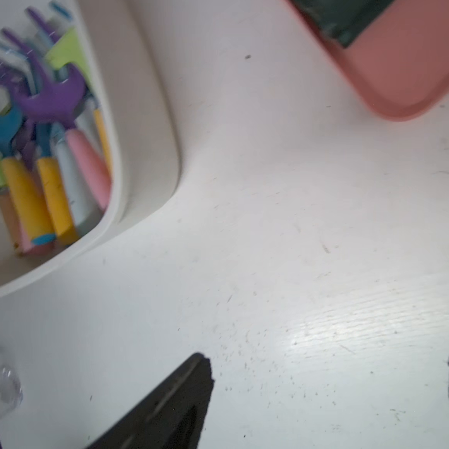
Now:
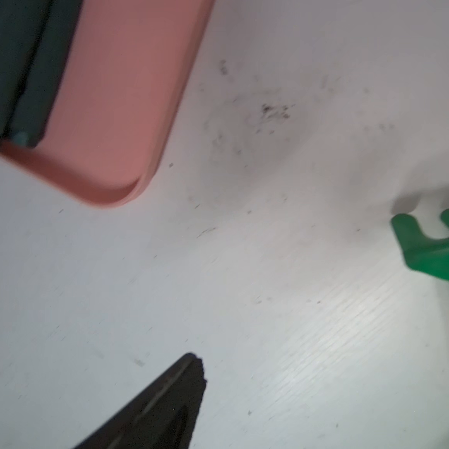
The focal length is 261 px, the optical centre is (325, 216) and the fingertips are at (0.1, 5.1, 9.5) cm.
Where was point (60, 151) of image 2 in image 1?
[357, 60]
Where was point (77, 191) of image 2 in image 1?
[364, 94]
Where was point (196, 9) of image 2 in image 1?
out of view
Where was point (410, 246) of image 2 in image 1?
out of view
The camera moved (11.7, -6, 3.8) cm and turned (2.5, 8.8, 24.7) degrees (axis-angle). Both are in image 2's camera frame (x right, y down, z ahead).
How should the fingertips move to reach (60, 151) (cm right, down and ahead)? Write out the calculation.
Match in image 1: (357, 60)
Lens distortion: small
With the camera's turn undone = (357, 60) rotated by (-2.5, -8.8, -24.7) degrees = (253, 82)
Disparity in x = 253 - 60 = 193 px
Pixels from centre = 253 - 325 = -72 px
Depth = (focal length · move right - pixels from centre · move ahead) / disparity = (261 · 11.7 - (-72) · 3.8) / 193 = (3053.7 - (-273.6)) / 193 = 3327.3 / 193 = 17.2 cm
Right of the camera ≈ -17.5 cm
Down from the camera ≈ -4.0 cm
From the fingertips = (right, down, depth) - fingertips = (-17.5, -4.0, 17.2) - (0.1, 5.1, 9.5) = (-17.6, -9.1, 7.7) cm
Would the fingertips close on that exact spot? no
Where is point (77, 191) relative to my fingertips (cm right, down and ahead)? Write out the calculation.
Match in image 1: (364, 94)
Lens distortion: small
With the camera's turn undone = (364, 94) rotated by (-2.5, -8.8, -24.7) degrees = (273, 110)
Disparity in x = 273 - 77 = 196 px
Pixels from centre = 273 - 325 = -52 px
Depth = (focal length · move right - pixels from centre · move ahead) / disparity = (261 · 11.7 - (-52) · 3.8) / 196 = (3053.7 - (-197.6)) / 196 = 3251.3 / 196 = 16.6 cm
Right of the camera = (x - centre x) · depth / focal length = (77 - 325) · 16.6 / 261 = -15.8 cm
Down from the camera = (y - centre y) · depth / focal length = (191 - 216) · 16.6 / 261 = -1.6 cm
From the fingertips = (right, down, depth) - fingertips = (-15.8, -1.6, 16.6) - (0.1, 5.1, 9.5) = (-15.9, -6.7, 7.1) cm
Would the fingertips close on that exact spot? no
